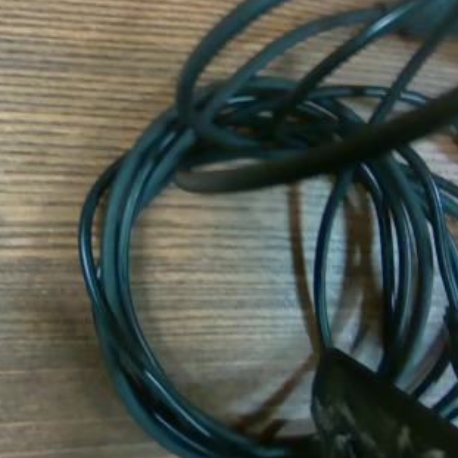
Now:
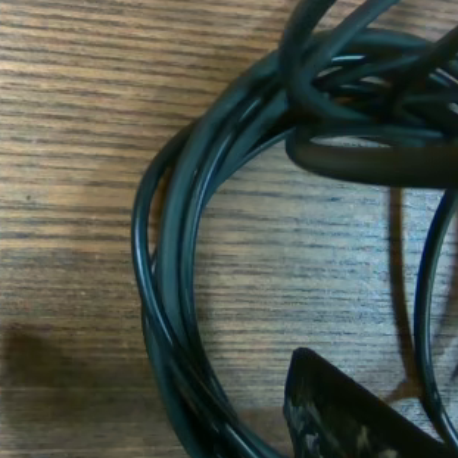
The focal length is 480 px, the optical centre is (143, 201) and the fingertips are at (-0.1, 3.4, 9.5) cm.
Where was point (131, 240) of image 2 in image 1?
[79, 248]
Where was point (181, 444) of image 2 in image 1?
[128, 410]
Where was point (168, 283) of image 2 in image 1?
[109, 281]
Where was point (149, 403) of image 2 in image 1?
[102, 381]
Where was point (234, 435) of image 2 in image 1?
[169, 400]
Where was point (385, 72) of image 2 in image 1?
[273, 109]
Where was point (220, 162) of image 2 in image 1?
[145, 184]
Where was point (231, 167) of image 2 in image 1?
[155, 187]
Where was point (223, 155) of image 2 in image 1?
[147, 178]
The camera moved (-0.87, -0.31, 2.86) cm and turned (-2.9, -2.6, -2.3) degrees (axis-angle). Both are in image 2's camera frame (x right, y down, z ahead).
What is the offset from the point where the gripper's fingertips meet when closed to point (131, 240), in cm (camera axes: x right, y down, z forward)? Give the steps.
In image 1: (79, 248)
Lens distortion: small
With the camera's turn undone = (79, 248) rotated by (2.9, 2.6, 2.3) degrees = (100, 221)
Parallax in x = 100 - 131 = -31 px
Pixels from centre = 100 - 143 = -43 px
Depth = (focal length * move right - pixels from centre * move ahead) / parallax = (480 * (-0.87) - (-43) * 2.86) / (-31) = (-417.6 - (-122.98)) / (-31) = -294.62 / (-31) = 9.5 cm
Right of the camera = (x - centre x) * depth / focal length = (131 - 143) * 9.5 / 480 = -0.2 cm
Down from the camera = (y - centre y) * depth / focal length = (240 - 201) * 9.5 / 480 = 0.8 cm
Offset = (right, down, depth) - fingertips = (-0.2, 0.8, 9.5) - (-0.1, 3.4, 9.5) = (-0.1, -2.6, 0.0) cm
Would the fingertips close on that exact spot? no
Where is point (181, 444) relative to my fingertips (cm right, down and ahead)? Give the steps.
In image 1: (128, 410)
Lens distortion: small
With the camera's turn undone = (128, 410) rotated by (2.9, 2.6, 2.3) degrees = (142, 381)
Parallax in y = 381 - 444 = -63 px
Pixels from centre = 381 - 201 = 180 px
Depth = (focal length * move down - pixels from centre * move ahead) / parallax = (480 * (-0.31) - 180 * 2.86) / (-63) = (-148.8 - 514.8) / (-63) = -663.6 / (-63) = 10.5 cm
Right of the camera = (x - centre x) * depth / focal length = (181 - 143) * 10.5 / 480 = 0.8 cm
Down from the camera = (y - centre y) * depth / focal length = (444 - 201) * 10.5 / 480 = 5.3 cm
Offset = (right, down, depth) - fingertips = (0.8, 5.3, 10.5) - (-0.1, 3.4, 9.5) = (0.9, 1.9, 1.0) cm
Would the fingertips close on that exact spot? no
